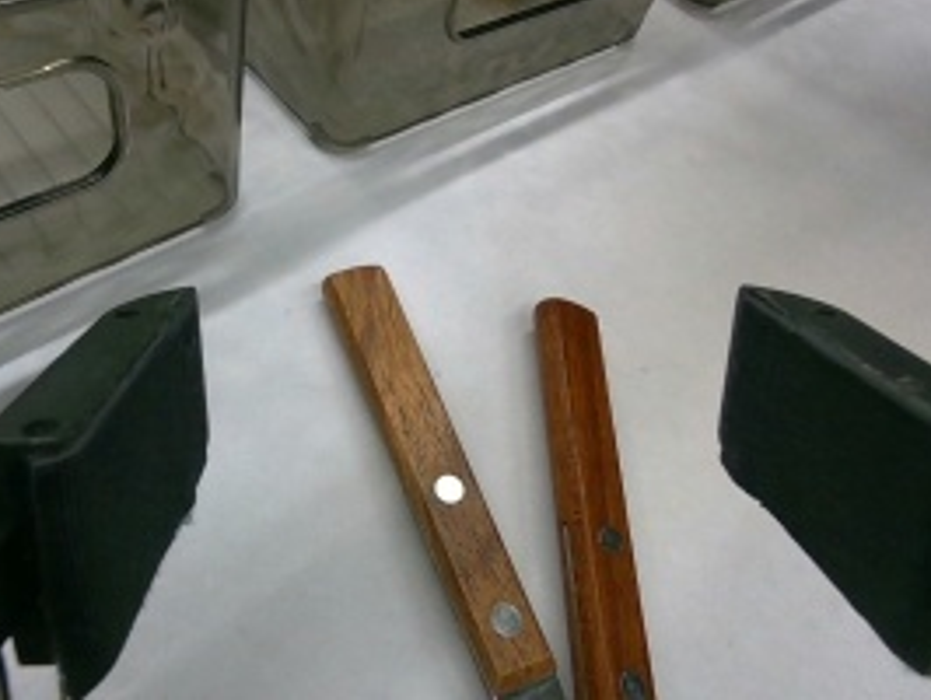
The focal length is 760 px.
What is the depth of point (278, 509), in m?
0.15
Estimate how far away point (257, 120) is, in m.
0.23
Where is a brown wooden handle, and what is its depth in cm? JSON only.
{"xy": [603, 610], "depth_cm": 14.2}
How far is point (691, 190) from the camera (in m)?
0.24
